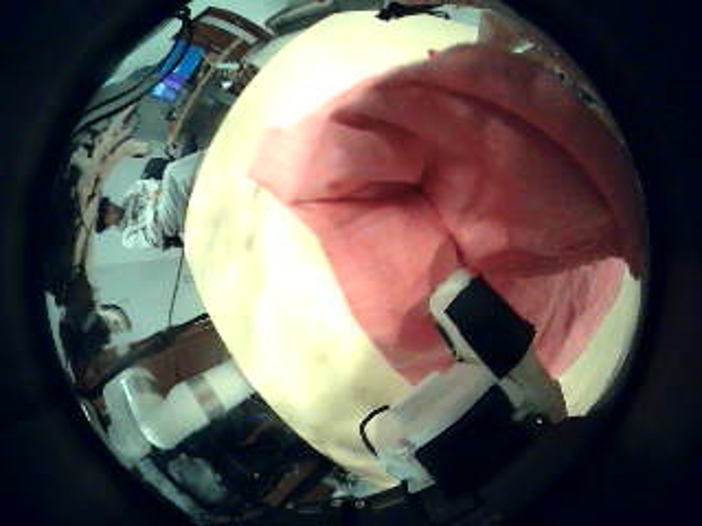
The estimated depth of pixel column 310, row 347 from the camera is 7 in.
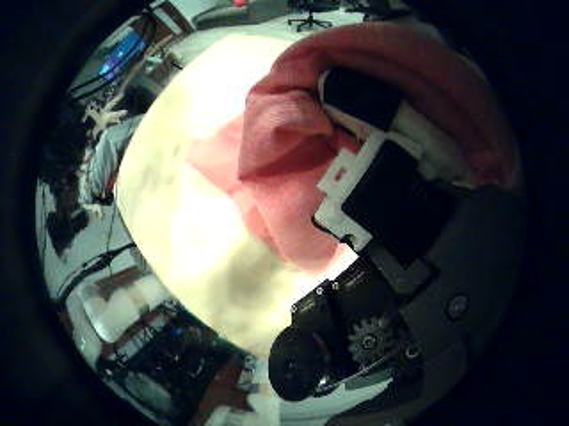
The estimated depth of pixel column 173, row 302 from the camera is 13 in.
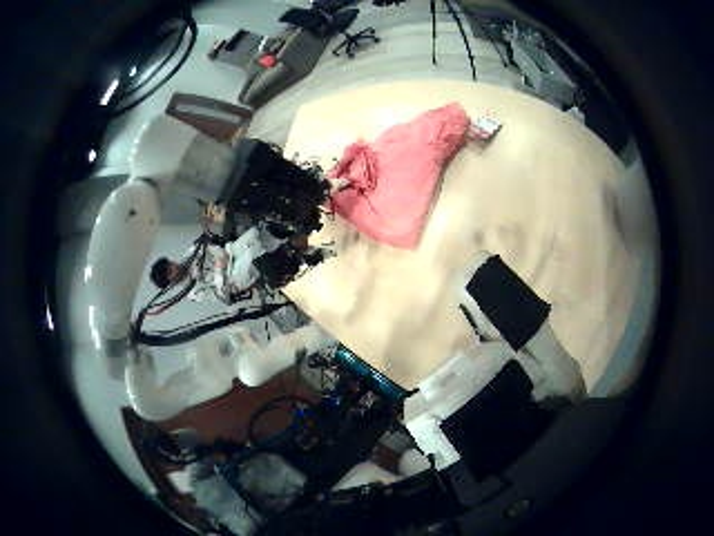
The estimated depth of pixel column 268, row 199 from the camera is 7 in.
